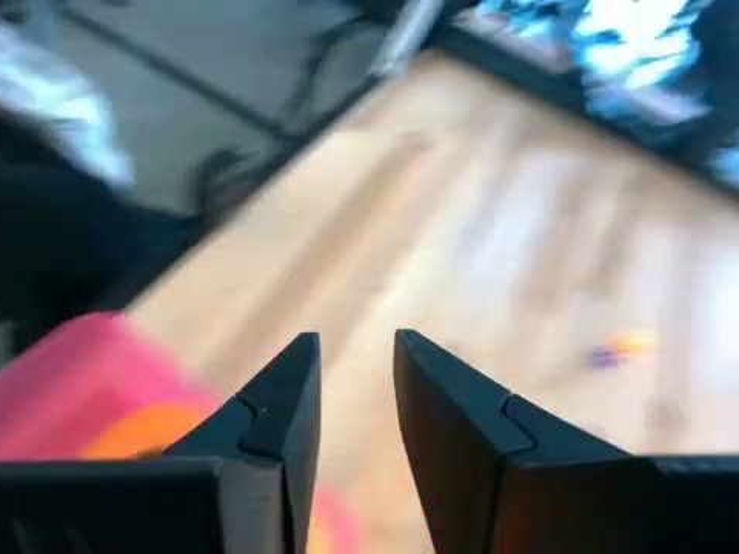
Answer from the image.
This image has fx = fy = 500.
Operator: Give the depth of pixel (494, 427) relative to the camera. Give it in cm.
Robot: 6.8 cm.
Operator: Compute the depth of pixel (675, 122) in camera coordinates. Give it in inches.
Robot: 25.9 in.
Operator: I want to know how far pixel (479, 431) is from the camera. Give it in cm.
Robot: 6.7 cm.
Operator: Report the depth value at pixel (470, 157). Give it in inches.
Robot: 22.1 in.
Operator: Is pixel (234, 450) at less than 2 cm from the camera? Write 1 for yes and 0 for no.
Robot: 0
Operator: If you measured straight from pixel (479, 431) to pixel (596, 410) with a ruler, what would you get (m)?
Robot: 0.379 m.
